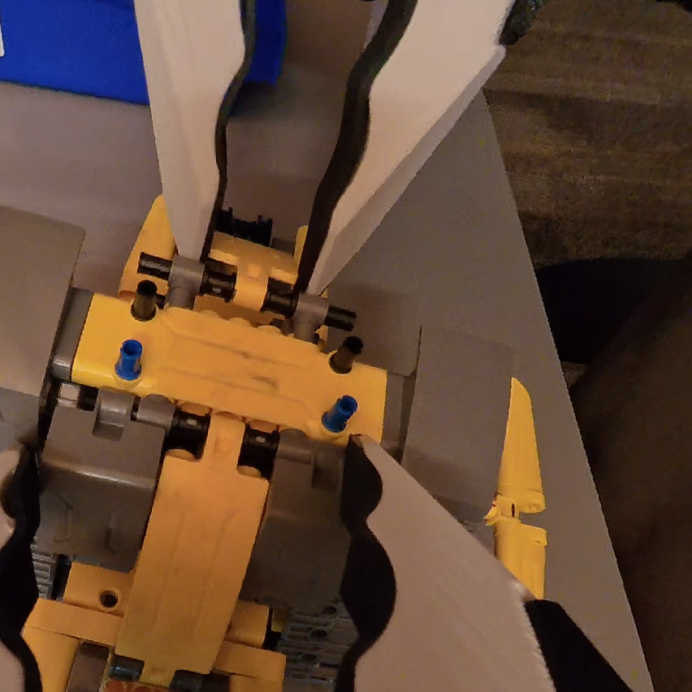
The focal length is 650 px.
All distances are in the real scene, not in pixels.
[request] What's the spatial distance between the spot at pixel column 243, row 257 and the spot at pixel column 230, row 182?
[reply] 193 mm
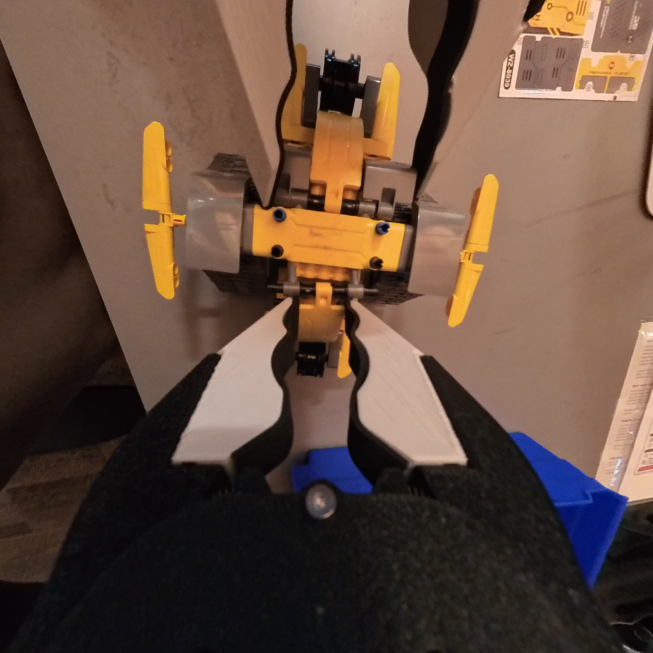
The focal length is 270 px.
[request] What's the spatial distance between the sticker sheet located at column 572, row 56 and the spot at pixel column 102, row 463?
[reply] 1611 mm
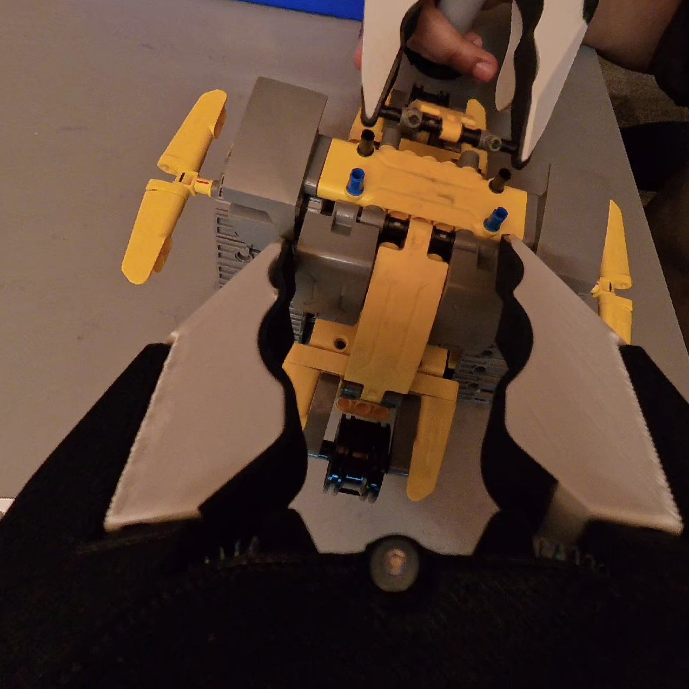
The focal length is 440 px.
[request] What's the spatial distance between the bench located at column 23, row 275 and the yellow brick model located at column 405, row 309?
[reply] 226 mm
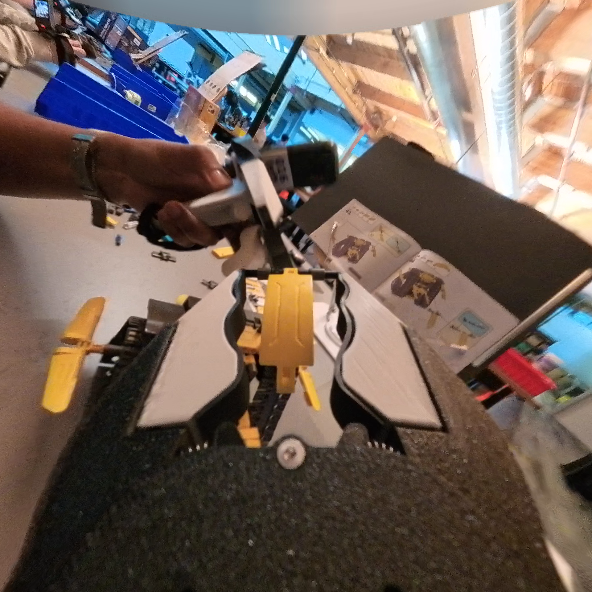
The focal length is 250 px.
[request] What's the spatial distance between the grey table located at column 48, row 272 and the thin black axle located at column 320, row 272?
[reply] 322 mm
